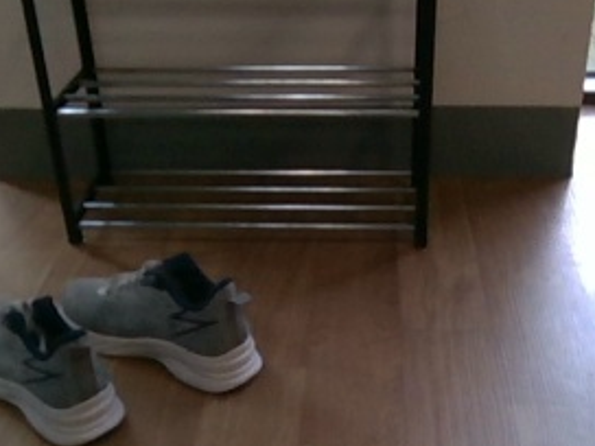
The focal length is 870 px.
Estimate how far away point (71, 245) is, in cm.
124.6
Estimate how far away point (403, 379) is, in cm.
98.0
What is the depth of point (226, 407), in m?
0.941
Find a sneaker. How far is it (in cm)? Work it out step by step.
Location: (162, 313)
Endpoints: (152, 357), (189, 259)
Apparent size = sqrt((189 - 152)**2 + (357 - 259)**2) = 105 px
Actual size ~ 11.7 cm
Depth = focal length * actual size / apparent size = 870 * 11.7 / 105 = 96.9 cm
